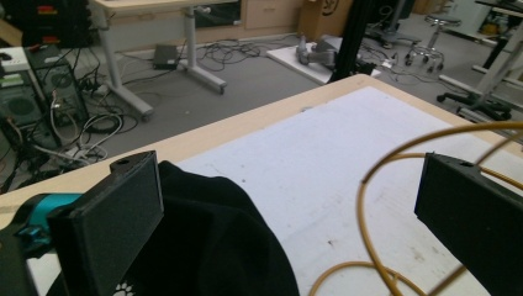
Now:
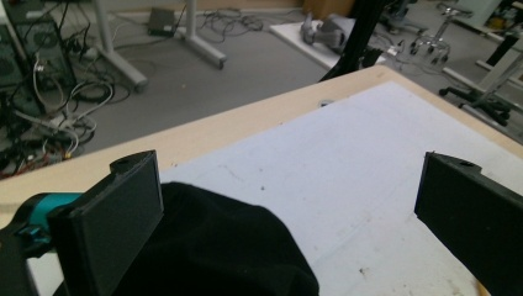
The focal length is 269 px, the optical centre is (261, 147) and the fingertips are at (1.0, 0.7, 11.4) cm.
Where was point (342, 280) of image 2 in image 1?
[312, 250]
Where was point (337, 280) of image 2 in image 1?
[307, 250]
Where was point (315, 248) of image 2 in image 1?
[288, 226]
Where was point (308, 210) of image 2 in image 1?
[284, 196]
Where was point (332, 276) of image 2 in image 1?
[303, 247]
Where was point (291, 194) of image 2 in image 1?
[269, 184]
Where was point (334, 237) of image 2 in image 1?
[307, 216]
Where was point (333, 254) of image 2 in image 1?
[305, 230]
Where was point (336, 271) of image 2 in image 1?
[306, 243]
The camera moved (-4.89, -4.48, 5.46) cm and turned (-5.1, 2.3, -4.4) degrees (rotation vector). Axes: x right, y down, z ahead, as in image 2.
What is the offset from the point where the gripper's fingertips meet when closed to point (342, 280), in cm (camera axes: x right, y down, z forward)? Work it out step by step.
Same point in image 1: (312, 250)
Lens distortion: small
Corrected for the turn = (312, 250) rotated by (5.1, -2.3, 4.4) degrees = (293, 226)
Parallax in y = 226 - 280 = -54 px
Pixels from centre = 226 - 147 = 79 px
Depth = (focal length × move down - pixels from centre × move ahead) / parallax = (269 × (-4.48) - 79 × 5.46) / (-54) = (-1205.12 - 431.34) / (-54) = -1636.46 / (-54) = 30.3 cm
Right of the camera ≈ 9.2 cm
Down from the camera ≈ 15.2 cm
From the fingertips = (right, down, depth) - fingertips = (9.2, 15.2, 30.3) - (1.0, 0.7, 11.4) = (8.2, 14.5, 18.9) cm
Between the fingers? no
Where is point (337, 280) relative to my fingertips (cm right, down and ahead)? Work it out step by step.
Same point in image 1: (307, 250)
Lens distortion: small
Corrected for the turn = (307, 250) rotated by (5.1, -2.3, 4.4) degrees = (288, 226)
Parallax in y = 226 - 280 = -54 px
Pixels from centre = 226 - 147 = 79 px
Depth = (focal length × move down - pixels from centre × move ahead) / parallax = (269 × (-4.48) - 79 × 5.46) / (-54) = (-1205.12 - 431.34) / (-54) = -1636.46 / (-54) = 30.3 cm
Right of the camera ≈ 8.6 cm
Down from the camera ≈ 15.2 cm
From the fingertips = (right, down, depth) - fingertips = (8.6, 15.2, 30.3) - (1.0, 0.7, 11.4) = (7.6, 14.5, 18.9) cm
Between the fingers? no
